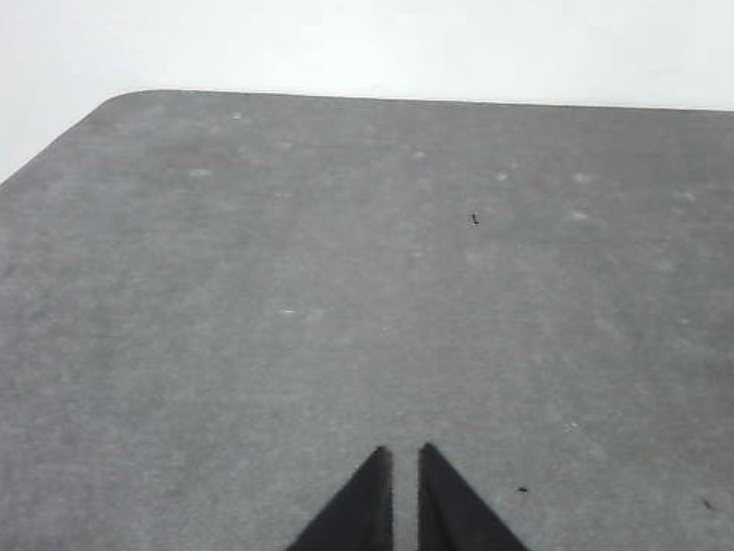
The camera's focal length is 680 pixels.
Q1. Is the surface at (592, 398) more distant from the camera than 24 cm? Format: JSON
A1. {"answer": true}

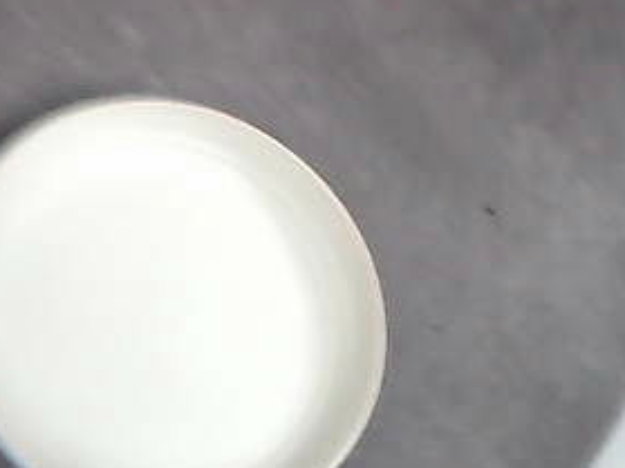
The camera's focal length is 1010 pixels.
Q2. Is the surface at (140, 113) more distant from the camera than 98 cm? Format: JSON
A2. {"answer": false}

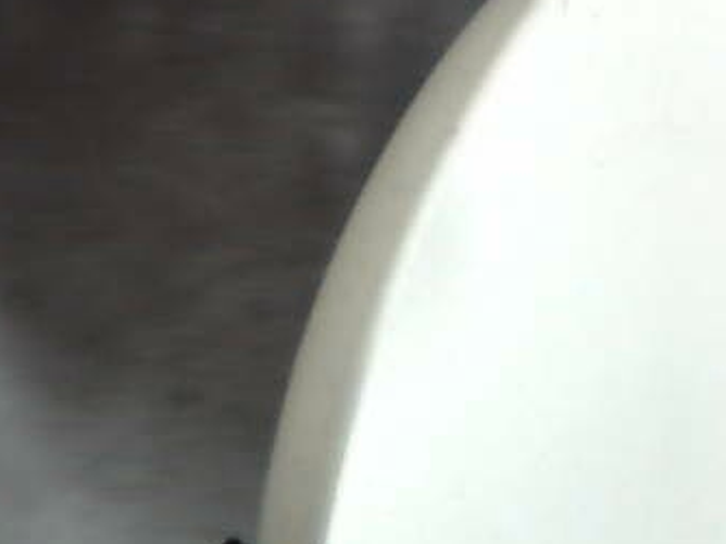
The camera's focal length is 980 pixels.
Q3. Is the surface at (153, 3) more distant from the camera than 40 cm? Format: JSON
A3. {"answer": false}

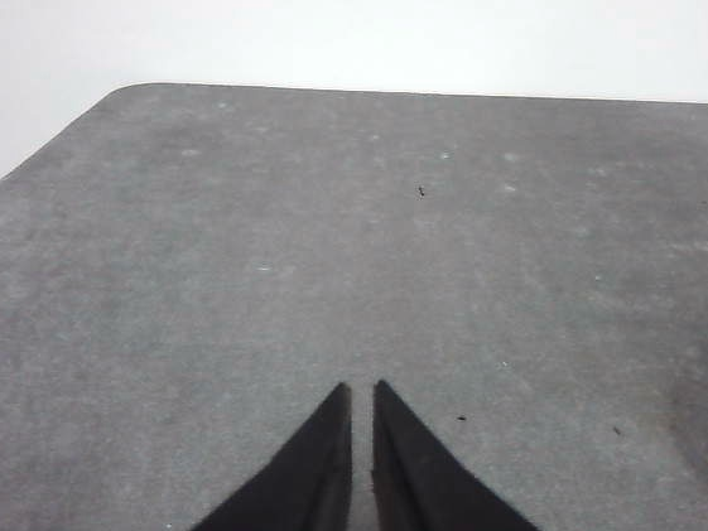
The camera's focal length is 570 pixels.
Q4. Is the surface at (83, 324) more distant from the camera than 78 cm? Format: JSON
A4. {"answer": false}

